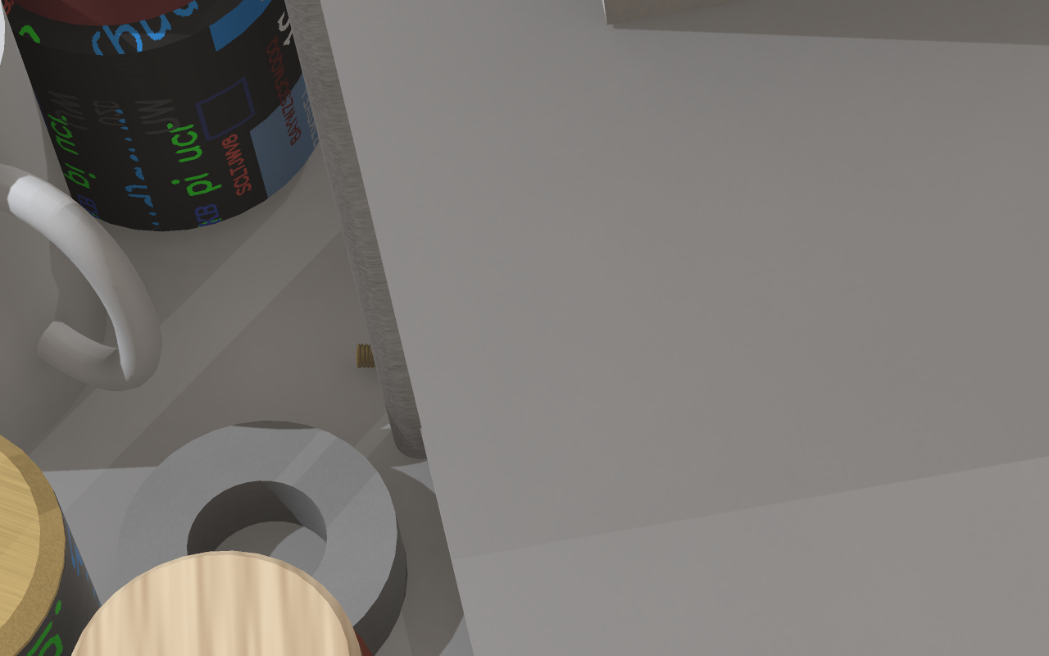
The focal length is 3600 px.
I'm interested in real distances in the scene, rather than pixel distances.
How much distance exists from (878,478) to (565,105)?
77 mm

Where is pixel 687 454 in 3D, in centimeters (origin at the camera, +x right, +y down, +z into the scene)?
(2.2, 1.7, 48.9)

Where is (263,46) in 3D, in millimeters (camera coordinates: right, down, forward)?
(-61, -66, 839)

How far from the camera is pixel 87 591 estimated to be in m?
0.72

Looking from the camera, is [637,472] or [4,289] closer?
[637,472]

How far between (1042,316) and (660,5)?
0.247 feet

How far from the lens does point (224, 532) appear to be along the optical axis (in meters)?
0.83

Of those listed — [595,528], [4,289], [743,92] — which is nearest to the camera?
[595,528]

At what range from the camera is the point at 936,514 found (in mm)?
481

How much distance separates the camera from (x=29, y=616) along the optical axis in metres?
0.69

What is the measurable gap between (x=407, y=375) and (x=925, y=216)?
0.32 meters

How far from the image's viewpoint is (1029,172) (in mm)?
509

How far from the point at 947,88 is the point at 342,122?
0.763 ft

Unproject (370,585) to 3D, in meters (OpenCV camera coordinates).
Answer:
(-0.034, 0.058, 0.804)

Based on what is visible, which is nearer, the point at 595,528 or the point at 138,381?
the point at 595,528

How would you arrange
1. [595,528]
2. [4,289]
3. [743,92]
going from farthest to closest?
[4,289]
[743,92]
[595,528]

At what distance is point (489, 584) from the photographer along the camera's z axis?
1.580ft

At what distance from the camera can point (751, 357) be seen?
0.50 meters

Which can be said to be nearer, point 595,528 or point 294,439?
point 595,528

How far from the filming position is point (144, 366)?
0.81 metres

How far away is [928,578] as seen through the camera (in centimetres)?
47.6

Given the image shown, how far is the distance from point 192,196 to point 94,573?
0.10m

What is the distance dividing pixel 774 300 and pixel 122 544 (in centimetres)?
34.3
